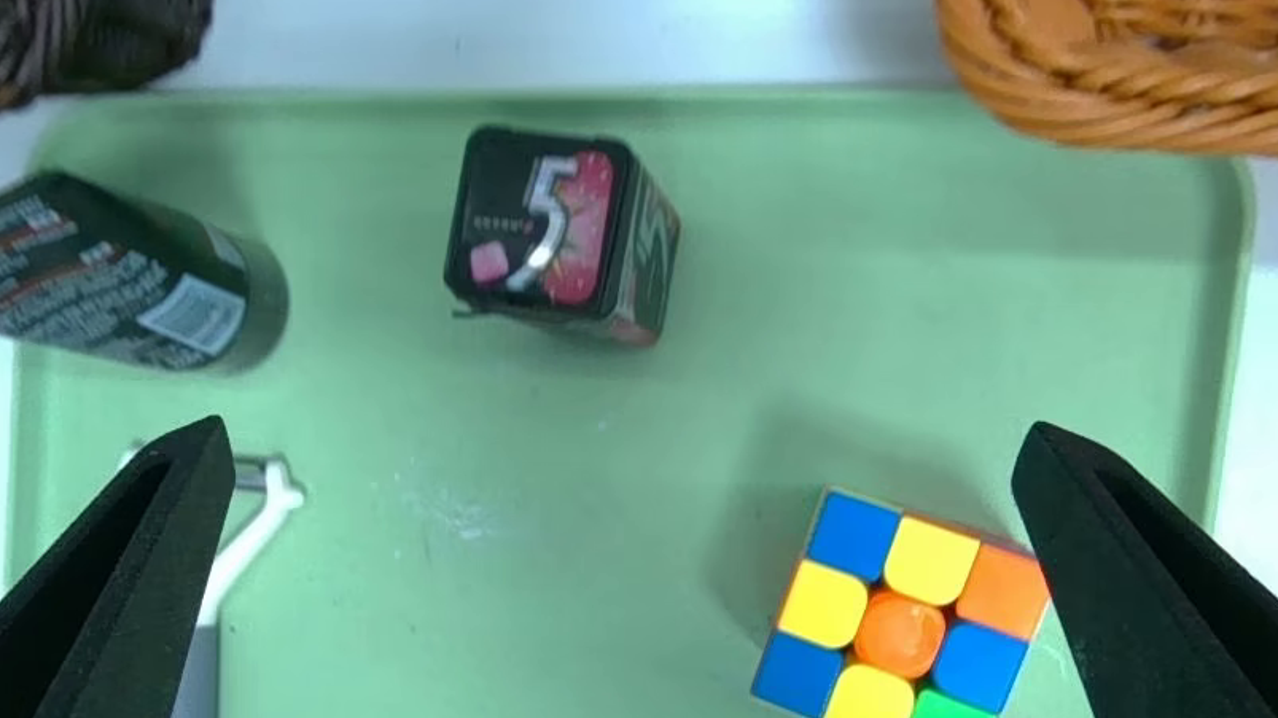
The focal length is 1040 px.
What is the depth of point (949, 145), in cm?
28.7
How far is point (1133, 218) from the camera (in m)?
0.275
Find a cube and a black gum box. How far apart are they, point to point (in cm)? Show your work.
Cube: at (914, 604), depth ≈ 24.5 cm
Black gum box: at (561, 258), depth ≈ 23.9 cm
Offset in the image plane ≈ 11.6 cm
Depth offset = 24.5 − 23.9 = 0.6 cm
Straight-line distance = √(offset in the image plane² + depth offset²) = √(11.6² + 0.6²) = 11.6 cm
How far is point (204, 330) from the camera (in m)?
0.308
